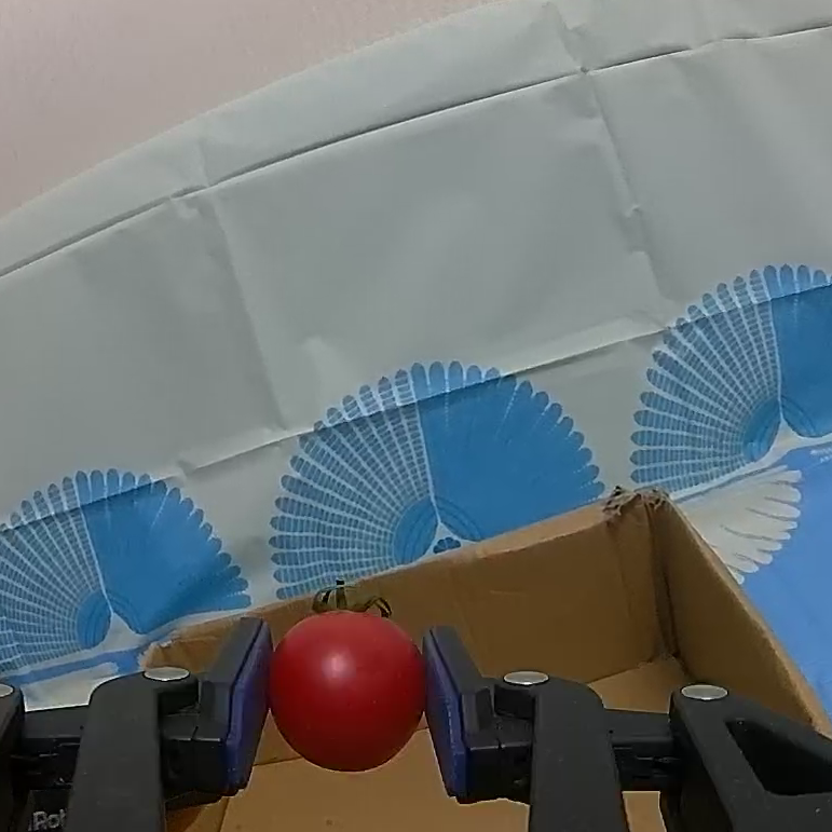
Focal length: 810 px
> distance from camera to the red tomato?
Around 12.8 centimeters
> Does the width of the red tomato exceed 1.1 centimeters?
Yes
